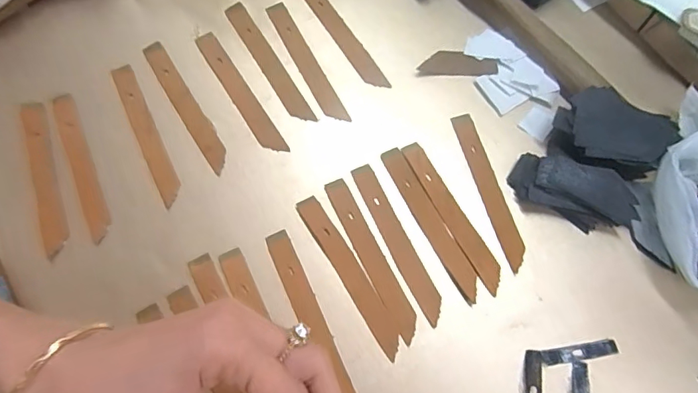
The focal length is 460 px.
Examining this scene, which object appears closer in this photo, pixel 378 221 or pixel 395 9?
pixel 378 221

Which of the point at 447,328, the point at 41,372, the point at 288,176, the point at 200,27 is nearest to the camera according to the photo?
the point at 41,372

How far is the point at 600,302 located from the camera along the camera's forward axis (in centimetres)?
32.6

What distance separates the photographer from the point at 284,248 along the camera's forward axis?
0.330m

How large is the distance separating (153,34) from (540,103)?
0.323 metres

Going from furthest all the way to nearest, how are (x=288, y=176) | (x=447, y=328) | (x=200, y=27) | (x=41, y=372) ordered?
(x=200, y=27)
(x=288, y=176)
(x=447, y=328)
(x=41, y=372)

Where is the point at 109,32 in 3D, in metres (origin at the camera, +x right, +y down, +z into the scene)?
(-0.199, -0.137, 0.383)

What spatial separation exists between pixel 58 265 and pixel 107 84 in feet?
0.479

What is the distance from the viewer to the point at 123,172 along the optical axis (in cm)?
34.8

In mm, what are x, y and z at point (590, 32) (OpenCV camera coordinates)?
(211, -143, 401)

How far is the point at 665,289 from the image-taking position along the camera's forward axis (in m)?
0.328

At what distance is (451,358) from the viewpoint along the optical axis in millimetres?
310

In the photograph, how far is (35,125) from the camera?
35.3cm

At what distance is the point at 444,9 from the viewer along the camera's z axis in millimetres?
399

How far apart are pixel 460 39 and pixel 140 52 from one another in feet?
0.873

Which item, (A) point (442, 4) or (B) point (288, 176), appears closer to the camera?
(B) point (288, 176)

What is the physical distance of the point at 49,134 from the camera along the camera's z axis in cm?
35.2

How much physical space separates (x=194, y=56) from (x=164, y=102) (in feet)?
0.153

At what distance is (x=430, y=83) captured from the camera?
37.7 centimetres

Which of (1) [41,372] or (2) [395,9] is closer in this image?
(1) [41,372]

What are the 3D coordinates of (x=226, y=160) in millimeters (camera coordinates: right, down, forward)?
(-94, -27, 353)

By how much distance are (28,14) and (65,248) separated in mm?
209
